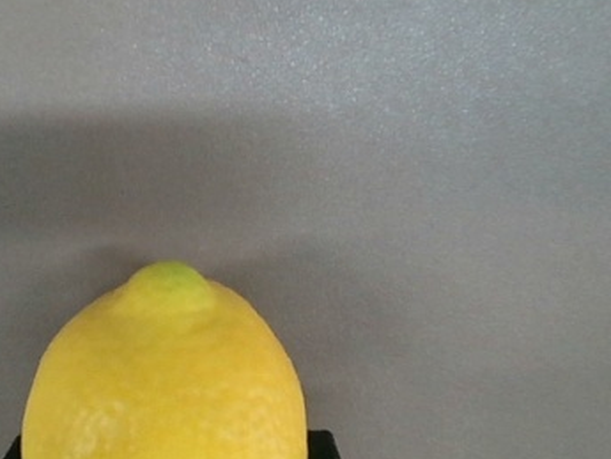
Comparing how far the spot at <264, 443> and the spot at <284, 155> are from the camera, the farther is the spot at <284, 155>.
The straight-line distance between the spot at <255, 121> and the spot at <264, 443> is 8 centimeters.
The photo places the spot at <317, 68> at a depth of 17 centimeters.
